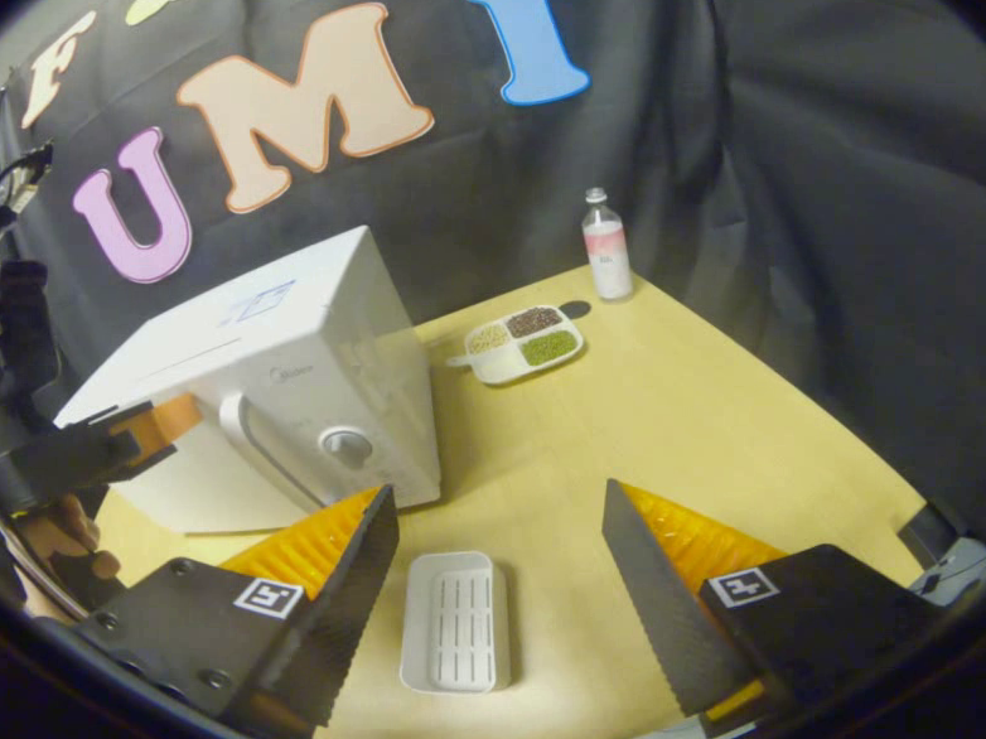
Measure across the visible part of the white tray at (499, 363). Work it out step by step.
True span ≈ 16.5 cm
Edges: (460, 366), (574, 324)
Apparent span = √((574 − 460)² + (366 − 324)²) = 121 px
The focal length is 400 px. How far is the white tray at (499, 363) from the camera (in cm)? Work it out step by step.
Distance from the camera = focal length × true span / apparent span = 400 × 16.5 / 121 = 54.5 cm
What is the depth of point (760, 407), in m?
0.326
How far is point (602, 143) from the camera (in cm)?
57.8
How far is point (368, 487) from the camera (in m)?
0.313
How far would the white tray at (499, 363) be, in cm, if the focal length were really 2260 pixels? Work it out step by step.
Distance from the camera = focal length × true span / apparent span = 2260 × 16.5 / 121 = 308.2 cm
